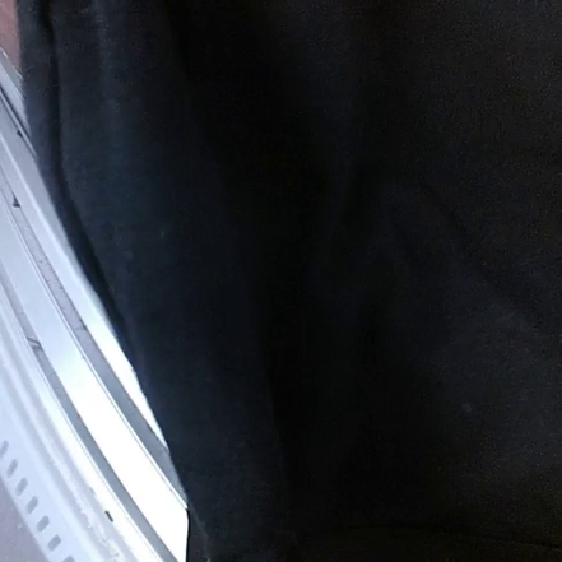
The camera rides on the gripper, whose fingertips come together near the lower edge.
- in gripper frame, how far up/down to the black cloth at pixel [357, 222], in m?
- up: 0.065 meters
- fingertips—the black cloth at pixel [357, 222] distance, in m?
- approximately 0.078 meters
